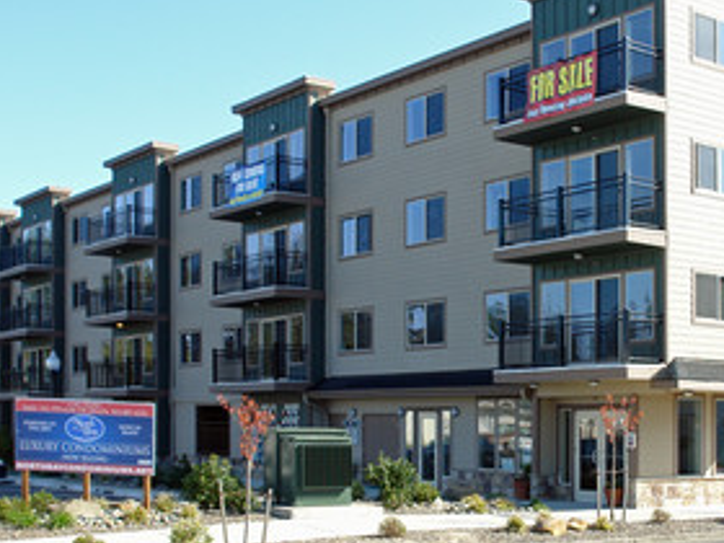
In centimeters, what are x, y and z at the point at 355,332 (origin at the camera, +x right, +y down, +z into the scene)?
(-17, 196, 4016)

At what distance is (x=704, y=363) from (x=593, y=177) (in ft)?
17.7

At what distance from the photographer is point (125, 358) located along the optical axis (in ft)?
181

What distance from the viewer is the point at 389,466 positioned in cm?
2893

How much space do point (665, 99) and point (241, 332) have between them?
2194 centimetres

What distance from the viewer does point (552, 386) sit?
101 ft

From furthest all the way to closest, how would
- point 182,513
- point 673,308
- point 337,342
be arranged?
1. point 337,342
2. point 673,308
3. point 182,513

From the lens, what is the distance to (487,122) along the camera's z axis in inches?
1368

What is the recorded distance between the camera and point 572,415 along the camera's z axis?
31.6 meters

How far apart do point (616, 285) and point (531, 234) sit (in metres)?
3.02

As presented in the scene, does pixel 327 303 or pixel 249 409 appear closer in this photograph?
pixel 249 409

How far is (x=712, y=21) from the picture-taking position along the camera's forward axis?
29.6 m

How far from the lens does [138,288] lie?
54180mm

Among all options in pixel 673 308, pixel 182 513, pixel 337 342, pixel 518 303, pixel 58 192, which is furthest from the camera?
pixel 58 192

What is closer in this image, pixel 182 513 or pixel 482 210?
pixel 182 513

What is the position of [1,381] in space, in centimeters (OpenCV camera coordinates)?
(-1803, 556, 6566)

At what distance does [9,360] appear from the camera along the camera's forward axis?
6754 cm

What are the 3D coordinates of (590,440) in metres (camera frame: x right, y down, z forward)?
(5.81, 4.33, 30.90)

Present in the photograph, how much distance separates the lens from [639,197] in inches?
1129

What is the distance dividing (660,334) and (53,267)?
132 ft

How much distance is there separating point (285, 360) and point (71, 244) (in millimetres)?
23188

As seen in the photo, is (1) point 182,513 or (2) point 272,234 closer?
(1) point 182,513

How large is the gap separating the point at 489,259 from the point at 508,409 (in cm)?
426
